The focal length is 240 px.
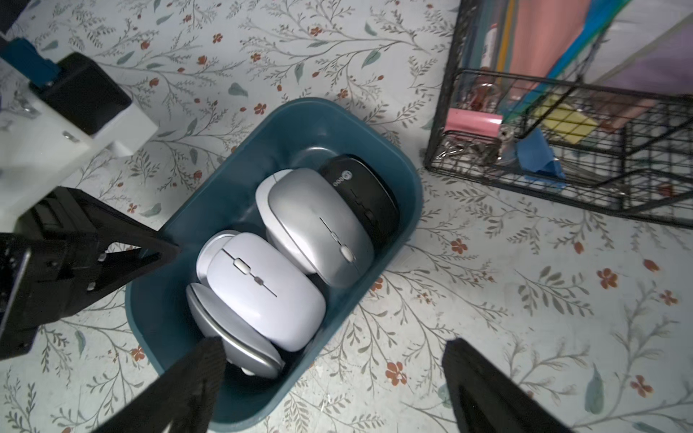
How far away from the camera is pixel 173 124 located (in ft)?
1.044

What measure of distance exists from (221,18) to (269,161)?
26.0 cm

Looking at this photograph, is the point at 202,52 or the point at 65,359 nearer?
the point at 65,359

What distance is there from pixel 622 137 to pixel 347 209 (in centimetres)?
29.0

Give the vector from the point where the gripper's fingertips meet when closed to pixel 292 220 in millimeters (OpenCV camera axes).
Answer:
(-36, -44, 107)

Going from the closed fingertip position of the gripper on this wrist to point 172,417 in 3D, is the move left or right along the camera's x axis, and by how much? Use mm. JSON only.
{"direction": "left", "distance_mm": 46}

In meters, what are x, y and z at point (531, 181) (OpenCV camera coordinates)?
(0.198, -0.029, 0.245)

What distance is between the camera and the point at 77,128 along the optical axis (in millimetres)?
130

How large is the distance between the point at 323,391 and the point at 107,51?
526mm

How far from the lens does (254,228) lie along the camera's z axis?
0.257 metres

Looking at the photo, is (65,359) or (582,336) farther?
(65,359)

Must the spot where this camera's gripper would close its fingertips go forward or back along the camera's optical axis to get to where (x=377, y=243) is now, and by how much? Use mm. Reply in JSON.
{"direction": "forward", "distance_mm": 126}

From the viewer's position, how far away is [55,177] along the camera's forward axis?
13.0 centimetres

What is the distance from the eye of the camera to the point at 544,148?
217mm

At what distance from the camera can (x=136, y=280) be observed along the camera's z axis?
7.75 inches

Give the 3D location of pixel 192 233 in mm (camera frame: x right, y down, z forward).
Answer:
(-133, 19, 226)

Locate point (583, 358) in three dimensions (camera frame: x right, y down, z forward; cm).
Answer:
(21.1, 11.6, 20.6)

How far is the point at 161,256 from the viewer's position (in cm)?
20.2

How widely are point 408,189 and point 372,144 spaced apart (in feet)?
0.164

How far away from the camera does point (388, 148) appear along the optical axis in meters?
0.211

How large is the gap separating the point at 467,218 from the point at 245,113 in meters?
0.285

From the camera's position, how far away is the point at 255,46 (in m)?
0.336

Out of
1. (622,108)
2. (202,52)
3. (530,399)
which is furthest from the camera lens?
(202,52)

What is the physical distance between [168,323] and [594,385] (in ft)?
1.189

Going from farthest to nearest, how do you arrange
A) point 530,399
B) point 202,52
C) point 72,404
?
1. point 202,52
2. point 72,404
3. point 530,399

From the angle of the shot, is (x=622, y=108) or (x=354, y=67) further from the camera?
(x=354, y=67)

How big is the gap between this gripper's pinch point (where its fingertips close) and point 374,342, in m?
0.150
